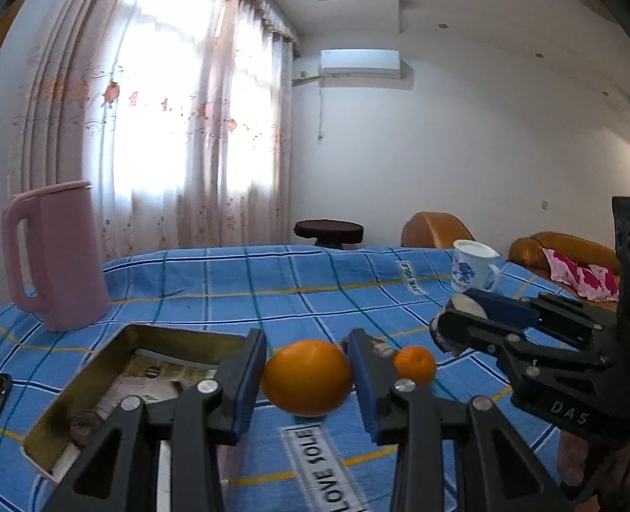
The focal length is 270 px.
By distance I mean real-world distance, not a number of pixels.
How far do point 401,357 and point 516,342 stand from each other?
15.3 cm

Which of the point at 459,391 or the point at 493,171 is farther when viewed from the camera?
the point at 493,171

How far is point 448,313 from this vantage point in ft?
0.45

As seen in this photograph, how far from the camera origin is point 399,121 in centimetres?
229.7

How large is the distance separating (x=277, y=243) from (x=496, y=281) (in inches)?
84.81

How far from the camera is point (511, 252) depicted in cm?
223.3

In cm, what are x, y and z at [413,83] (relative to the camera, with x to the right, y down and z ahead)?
(101.9, -177.6, 215.3)

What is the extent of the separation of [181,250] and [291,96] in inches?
95.92

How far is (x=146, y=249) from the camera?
108.3cm

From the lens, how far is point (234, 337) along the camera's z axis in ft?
0.78

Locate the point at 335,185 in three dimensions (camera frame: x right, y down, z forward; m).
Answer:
(0.204, -0.710, 2.598)

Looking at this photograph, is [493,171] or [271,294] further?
[493,171]

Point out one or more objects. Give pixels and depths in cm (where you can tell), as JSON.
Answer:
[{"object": "small orange", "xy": [415, 365], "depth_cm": 22.6}, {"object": "dark round fruit", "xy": [85, 426]}, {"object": "open metal tin", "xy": [98, 363], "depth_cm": 16.9}, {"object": "pink jug", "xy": [55, 255]}]

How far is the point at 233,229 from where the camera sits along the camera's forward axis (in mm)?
1785

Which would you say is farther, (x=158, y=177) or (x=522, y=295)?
(x=158, y=177)

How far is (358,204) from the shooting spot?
2.59m

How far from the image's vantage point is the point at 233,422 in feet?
0.21

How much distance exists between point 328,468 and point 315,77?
3.01 metres
